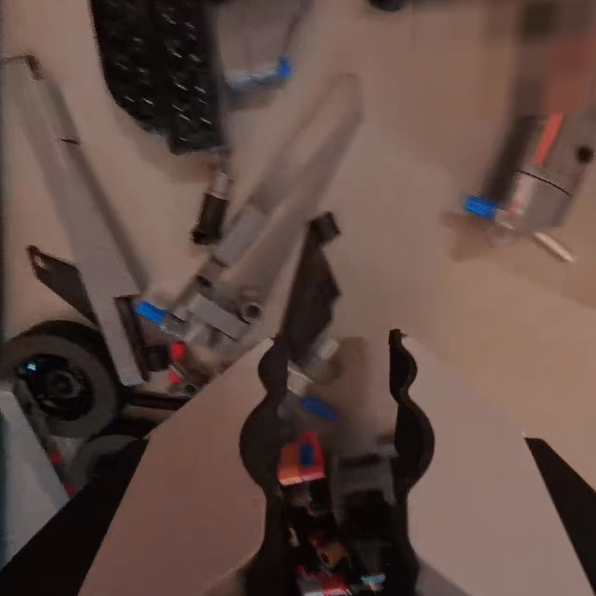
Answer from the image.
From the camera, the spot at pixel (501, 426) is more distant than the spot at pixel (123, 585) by 0.028 meters.
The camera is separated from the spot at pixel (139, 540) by 0.070 meters.
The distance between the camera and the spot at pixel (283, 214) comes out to 0.172 meters.
